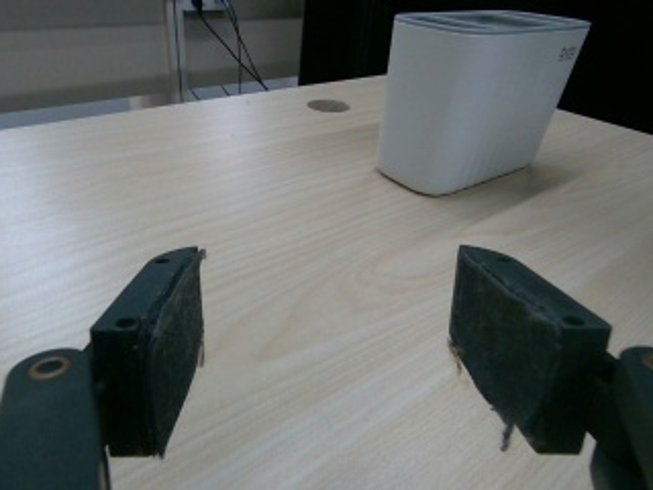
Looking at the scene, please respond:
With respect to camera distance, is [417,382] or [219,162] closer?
[417,382]

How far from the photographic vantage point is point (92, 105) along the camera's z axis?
141.9cm

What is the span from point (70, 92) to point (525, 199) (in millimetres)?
1440

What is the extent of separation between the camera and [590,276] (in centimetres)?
26.7

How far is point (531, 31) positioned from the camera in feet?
0.930

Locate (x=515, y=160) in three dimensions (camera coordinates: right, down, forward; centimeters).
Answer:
(15.0, -6.8, 36.4)

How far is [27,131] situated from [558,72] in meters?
0.427

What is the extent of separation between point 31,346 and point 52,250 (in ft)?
0.238

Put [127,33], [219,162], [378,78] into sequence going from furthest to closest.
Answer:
[127,33] → [378,78] → [219,162]

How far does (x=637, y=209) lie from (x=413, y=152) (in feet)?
0.588

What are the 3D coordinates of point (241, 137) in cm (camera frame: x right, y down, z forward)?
(-7.7, -9.7, 39.7)

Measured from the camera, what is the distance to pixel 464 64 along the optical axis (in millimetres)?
274

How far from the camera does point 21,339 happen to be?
179 millimetres

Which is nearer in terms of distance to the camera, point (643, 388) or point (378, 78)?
point (643, 388)

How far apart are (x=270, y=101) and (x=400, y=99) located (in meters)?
0.229

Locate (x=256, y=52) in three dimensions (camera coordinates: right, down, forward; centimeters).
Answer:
(-26.2, -71.4, 162.2)

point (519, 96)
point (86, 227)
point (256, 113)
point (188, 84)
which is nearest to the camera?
point (86, 227)

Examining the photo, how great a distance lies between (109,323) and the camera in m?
0.066

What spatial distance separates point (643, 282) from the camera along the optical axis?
0.879 feet

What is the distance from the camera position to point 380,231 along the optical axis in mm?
284

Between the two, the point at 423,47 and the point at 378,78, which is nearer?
the point at 423,47

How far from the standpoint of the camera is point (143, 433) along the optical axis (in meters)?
0.068

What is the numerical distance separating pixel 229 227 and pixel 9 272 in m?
0.119
